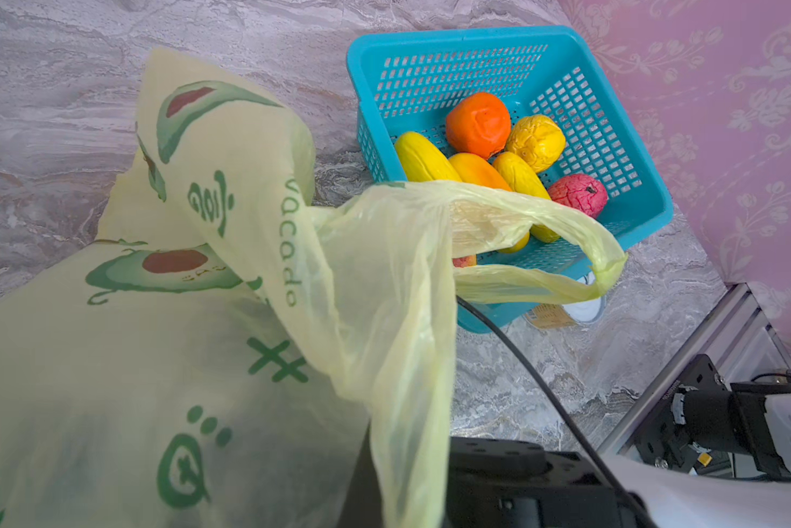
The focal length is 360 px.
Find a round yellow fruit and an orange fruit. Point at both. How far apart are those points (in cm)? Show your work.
Round yellow fruit: pixel (535, 143), depth ≈ 44.5 cm
Orange fruit: pixel (478, 125), depth ≈ 40.9 cm
Difference across the image ≈ 7.9 cm
Depth difference = 44.5 − 40.9 = 3.6 cm
Distance = √(difference across the image² + depth difference²) = √(7.9² + 3.6²) = 8.7 cm
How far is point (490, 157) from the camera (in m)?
0.435
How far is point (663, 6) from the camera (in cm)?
62.4
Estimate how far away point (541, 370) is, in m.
0.413
